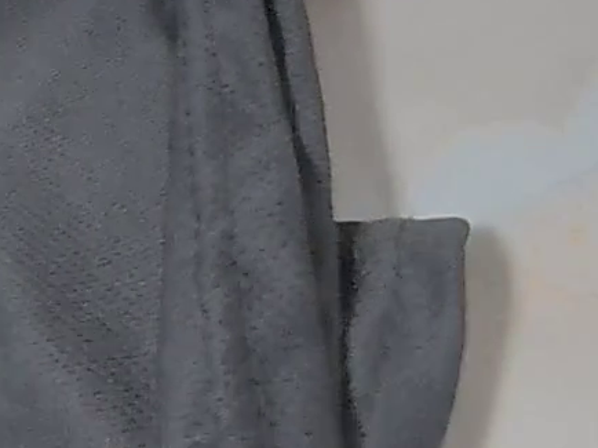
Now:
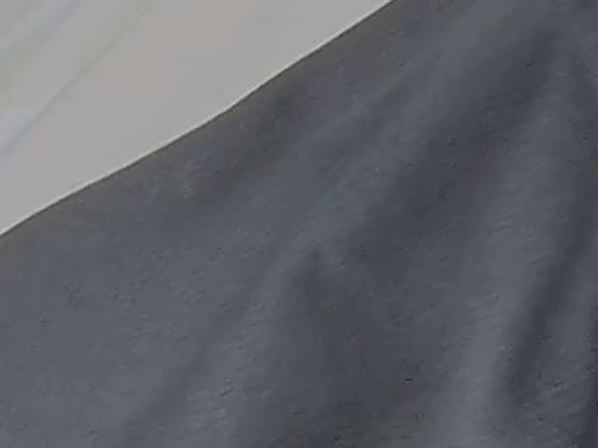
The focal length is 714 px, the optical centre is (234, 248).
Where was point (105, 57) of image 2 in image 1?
out of view
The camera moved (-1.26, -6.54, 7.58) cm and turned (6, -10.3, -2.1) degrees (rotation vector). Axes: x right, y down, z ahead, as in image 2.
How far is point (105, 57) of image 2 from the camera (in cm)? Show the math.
In image 1: out of view, so can't triangulate
Depth by eye ~ 22.7 cm
